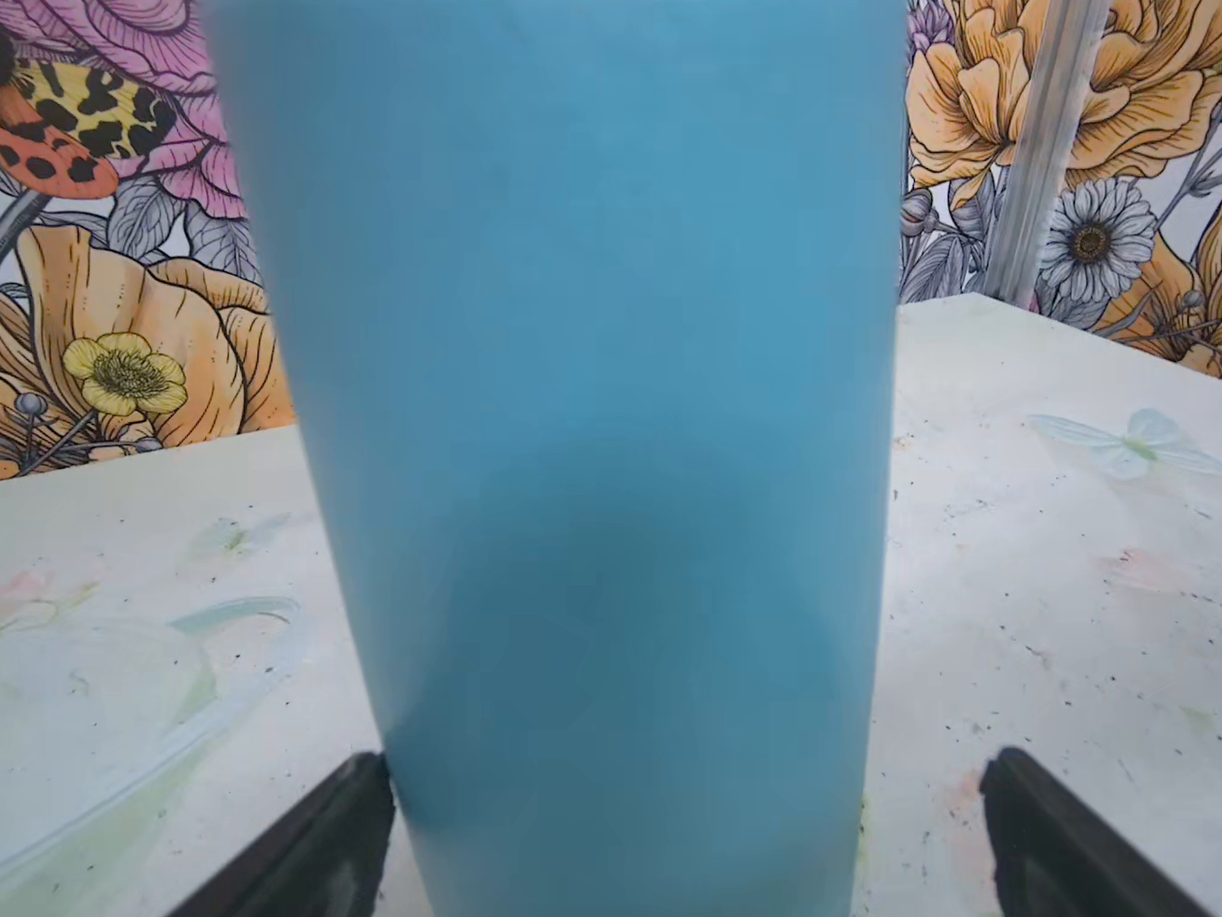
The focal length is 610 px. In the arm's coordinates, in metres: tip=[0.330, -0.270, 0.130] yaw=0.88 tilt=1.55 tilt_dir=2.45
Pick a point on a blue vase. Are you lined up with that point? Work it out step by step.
Blue vase: at (569, 158)
Going straight down, the gripper lands at: (684, 794)
Error right in the picture ≈ -0.010 m
Error up in the picture ≈ -0.007 m (measured in the arm's xy plane; from this camera angle, the point appears above the landing spot)
Picture right, in the arm's axes = (cos(yaw), sin(yaw)) = (cos(0.88), sin(0.88)) = (0.637, 0.771)
Picture up, in the arm's axes = (-sin(yaw), cos(yaw)) = (-0.771, 0.637)
Move = error right * picture right + error up * picture up = -0.010 * (0.637, 0.771) + (-0.007) * (-0.771, 0.637) = (-0.001, -0.012) m
Goal = tip + move = (0.330, -0.270) + (-0.001, -0.012) = (0.329, -0.282) m
Length of the move = sqrt((-0.001)^2 + (-0.012)^2) = 0.012 m
Lined up (within 0.02 m)? 0.012 < 0.02, so yes
